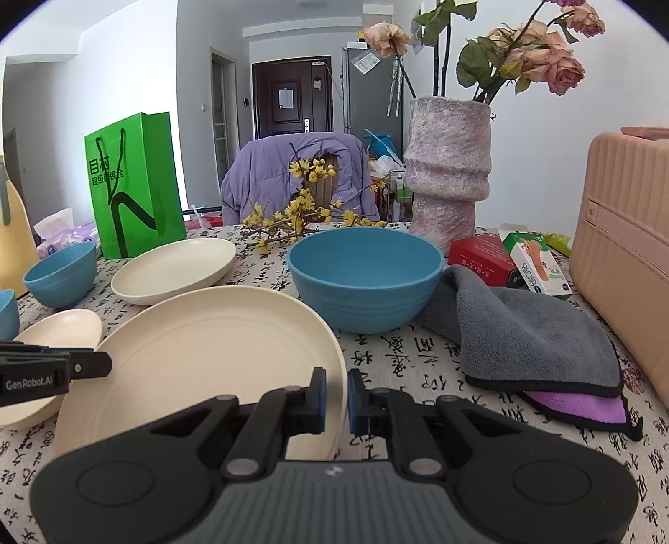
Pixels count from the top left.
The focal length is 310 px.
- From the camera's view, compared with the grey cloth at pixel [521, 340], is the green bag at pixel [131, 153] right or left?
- left
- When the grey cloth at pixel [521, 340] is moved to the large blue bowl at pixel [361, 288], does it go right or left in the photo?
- left
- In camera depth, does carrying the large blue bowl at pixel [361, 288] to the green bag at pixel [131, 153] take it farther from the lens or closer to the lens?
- farther
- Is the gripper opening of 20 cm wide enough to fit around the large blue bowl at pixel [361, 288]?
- yep
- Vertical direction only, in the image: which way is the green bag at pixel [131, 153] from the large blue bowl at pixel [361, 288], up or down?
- up
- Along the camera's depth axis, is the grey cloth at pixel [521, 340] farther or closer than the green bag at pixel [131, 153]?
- closer
